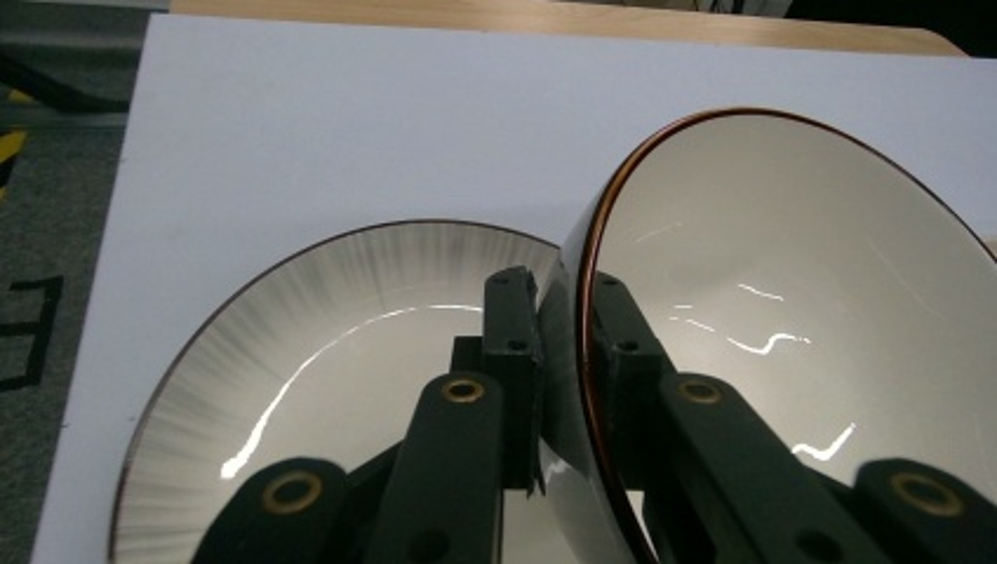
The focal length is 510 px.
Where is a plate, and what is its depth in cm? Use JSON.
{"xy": [295, 379], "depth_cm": 17.9}
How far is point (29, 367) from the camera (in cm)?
73.8
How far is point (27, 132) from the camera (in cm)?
97.5
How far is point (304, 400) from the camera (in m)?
0.18
